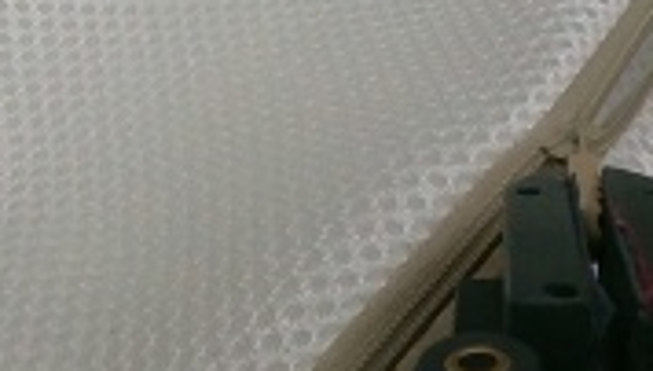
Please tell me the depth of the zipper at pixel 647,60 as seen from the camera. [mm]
Roughly 152 mm

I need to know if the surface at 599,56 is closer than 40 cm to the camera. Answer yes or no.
Yes

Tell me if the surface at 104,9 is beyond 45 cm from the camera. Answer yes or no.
No

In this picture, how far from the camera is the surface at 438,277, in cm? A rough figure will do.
Roughly 11 cm

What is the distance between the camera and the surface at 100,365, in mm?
Roughly 119 mm

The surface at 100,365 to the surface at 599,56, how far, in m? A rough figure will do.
Roughly 0.10 m

